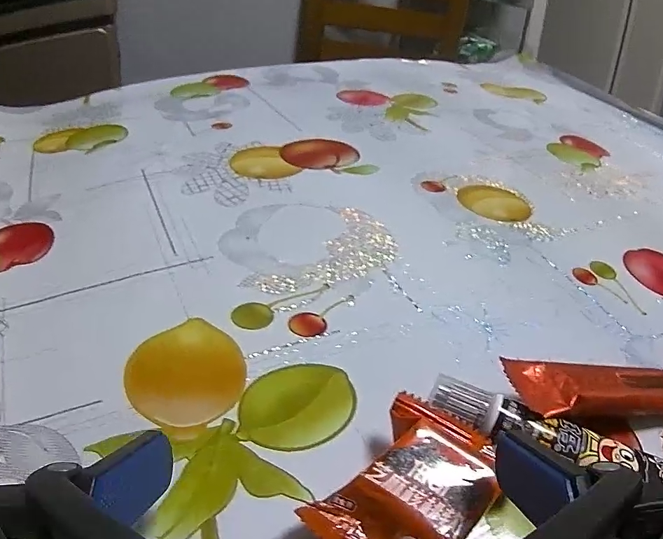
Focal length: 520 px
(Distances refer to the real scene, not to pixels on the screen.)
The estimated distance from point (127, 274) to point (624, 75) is 2613 millimetres.
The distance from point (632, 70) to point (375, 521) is 2635 millimetres.
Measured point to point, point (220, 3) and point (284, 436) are 1308 millimetres apart.
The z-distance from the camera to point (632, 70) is 2096 millimetres.
